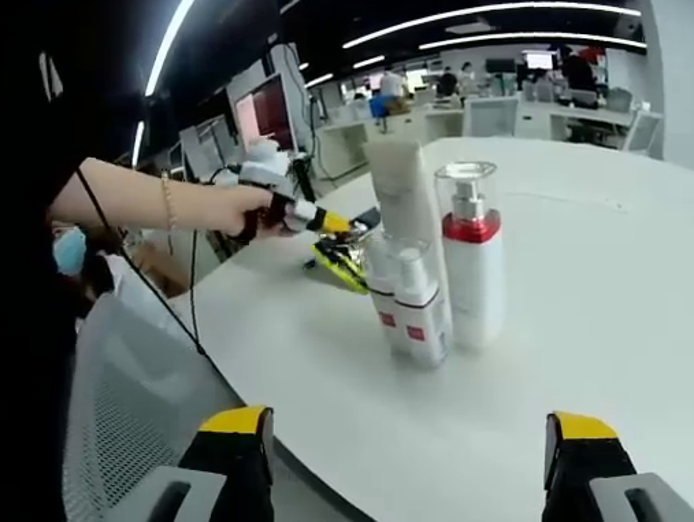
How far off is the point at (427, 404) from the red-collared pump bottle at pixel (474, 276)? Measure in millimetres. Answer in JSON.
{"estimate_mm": 115}
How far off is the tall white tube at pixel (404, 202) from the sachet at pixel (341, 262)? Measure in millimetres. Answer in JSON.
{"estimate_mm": 201}
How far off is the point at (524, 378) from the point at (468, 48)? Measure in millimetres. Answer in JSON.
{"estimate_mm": 5818}
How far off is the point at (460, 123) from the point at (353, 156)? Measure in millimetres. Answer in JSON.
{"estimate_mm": 1680}
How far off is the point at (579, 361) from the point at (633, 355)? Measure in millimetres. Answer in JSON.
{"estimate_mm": 63}
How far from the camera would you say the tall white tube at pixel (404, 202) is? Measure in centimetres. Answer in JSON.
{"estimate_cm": 21.5}
